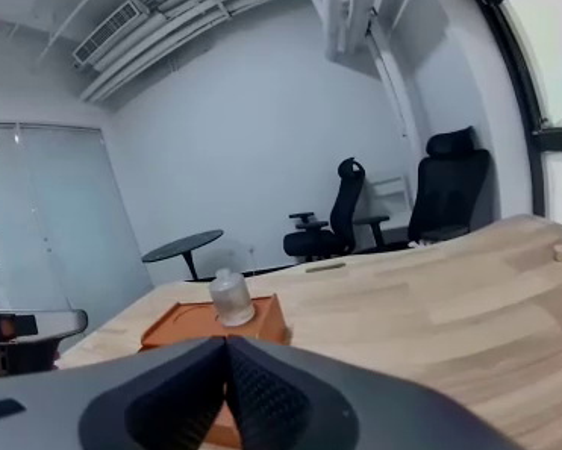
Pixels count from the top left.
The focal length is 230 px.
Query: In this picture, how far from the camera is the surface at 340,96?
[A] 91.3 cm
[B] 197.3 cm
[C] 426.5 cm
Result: B
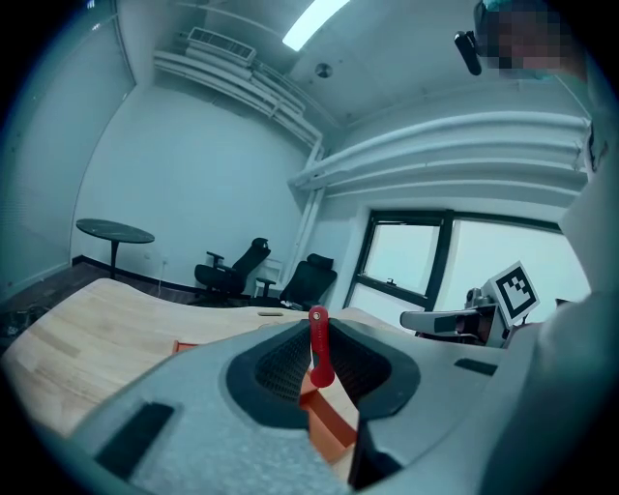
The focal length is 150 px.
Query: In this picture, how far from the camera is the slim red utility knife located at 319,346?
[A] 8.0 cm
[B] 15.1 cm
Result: A
